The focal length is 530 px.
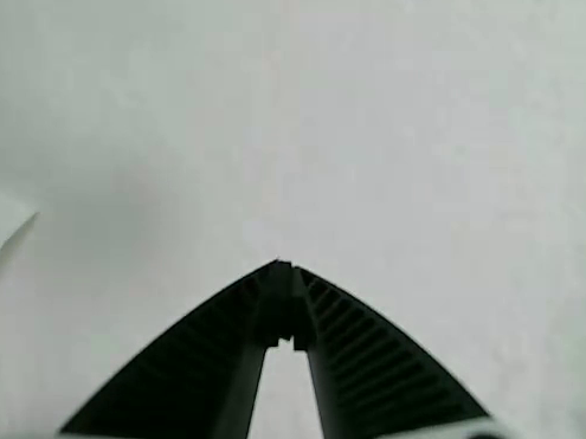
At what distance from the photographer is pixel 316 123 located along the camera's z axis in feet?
0.658

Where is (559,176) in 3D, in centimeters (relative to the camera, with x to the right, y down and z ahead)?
(9.9, -1.6, 19.6)

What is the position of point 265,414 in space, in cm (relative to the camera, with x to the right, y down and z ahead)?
(-1.0, 7.4, 20.5)

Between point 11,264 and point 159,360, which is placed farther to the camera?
point 11,264

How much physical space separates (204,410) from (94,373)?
0.457 ft

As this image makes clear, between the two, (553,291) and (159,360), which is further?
(553,291)

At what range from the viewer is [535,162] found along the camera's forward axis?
19.6 cm

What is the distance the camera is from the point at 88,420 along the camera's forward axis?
0.083 m

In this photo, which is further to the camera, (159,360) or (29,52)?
(29,52)

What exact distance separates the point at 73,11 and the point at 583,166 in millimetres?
200

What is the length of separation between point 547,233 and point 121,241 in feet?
0.526

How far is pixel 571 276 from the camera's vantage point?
19.6 centimetres

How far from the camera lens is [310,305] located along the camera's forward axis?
0.115 m

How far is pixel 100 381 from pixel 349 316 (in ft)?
0.447

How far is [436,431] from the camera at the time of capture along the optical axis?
7.8cm

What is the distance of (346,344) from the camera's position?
0.334ft

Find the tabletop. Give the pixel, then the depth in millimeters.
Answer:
(296, 96), 201 millimeters

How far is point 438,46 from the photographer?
0.197 metres
